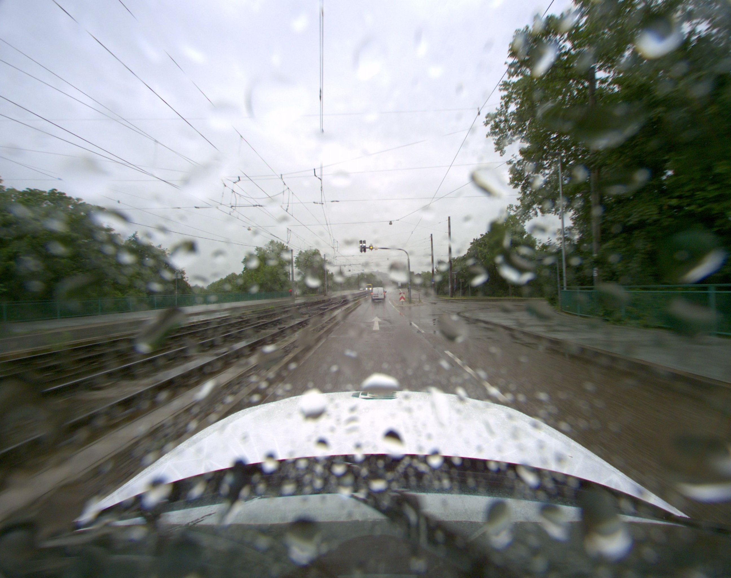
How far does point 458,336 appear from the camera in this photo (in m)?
8.62

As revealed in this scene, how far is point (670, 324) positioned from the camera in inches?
318

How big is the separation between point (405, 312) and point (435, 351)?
1798cm

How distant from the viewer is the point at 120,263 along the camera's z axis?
22.2 m

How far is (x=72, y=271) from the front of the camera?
18.7m

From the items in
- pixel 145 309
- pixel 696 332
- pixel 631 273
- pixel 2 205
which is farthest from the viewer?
pixel 145 309

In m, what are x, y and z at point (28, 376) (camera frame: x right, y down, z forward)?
(-6.30, 1.62, 5.03)

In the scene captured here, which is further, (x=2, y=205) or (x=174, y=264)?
(x=174, y=264)

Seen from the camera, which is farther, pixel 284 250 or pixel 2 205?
pixel 284 250

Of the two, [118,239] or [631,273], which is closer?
[631,273]

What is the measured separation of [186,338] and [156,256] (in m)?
53.8

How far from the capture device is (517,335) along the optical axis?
8.46m

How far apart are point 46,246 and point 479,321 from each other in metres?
25.2

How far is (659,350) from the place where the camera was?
5705 mm

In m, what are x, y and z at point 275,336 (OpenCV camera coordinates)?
(-2.99, 1.53, 8.65)

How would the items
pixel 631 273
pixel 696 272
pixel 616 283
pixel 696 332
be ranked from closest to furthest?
pixel 696 332 < pixel 696 272 < pixel 631 273 < pixel 616 283

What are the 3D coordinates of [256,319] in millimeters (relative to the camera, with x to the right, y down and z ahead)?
(-6248, 1739, 14921)

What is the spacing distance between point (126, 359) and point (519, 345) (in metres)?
9.97

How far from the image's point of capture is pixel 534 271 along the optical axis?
121 feet

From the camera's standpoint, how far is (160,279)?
49.0 m

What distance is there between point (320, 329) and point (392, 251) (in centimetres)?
1808

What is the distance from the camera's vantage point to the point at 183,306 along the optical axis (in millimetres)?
29384

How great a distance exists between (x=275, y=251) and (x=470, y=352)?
65678 millimetres
